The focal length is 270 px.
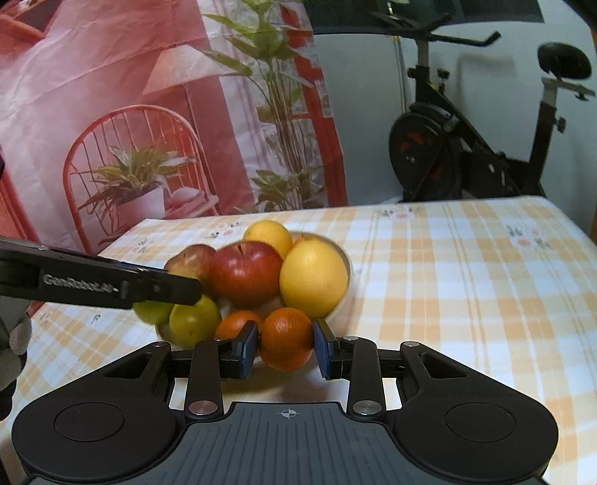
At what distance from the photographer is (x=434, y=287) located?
228 mm

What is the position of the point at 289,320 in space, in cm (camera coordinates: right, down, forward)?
(0.2, 3.0, 13.9)

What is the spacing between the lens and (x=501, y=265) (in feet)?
0.719

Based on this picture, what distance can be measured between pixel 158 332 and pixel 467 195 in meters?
1.305

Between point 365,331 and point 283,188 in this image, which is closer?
point 365,331

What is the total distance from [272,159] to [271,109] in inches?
6.59

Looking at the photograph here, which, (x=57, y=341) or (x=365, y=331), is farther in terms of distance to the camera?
(x=57, y=341)

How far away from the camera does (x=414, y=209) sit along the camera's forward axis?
0.365 metres

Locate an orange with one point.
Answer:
(286, 338)

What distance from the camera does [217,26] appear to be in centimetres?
58.8

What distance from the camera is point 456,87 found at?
97.9 cm

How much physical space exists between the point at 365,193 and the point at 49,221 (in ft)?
4.748

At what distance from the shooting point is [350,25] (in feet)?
3.619

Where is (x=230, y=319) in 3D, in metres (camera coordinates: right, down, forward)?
(-0.042, 0.045, 0.207)

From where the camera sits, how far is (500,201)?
32.6cm

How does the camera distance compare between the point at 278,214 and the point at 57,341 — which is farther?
the point at 278,214

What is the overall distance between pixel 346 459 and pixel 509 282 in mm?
253

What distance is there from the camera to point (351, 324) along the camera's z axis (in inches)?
8.80
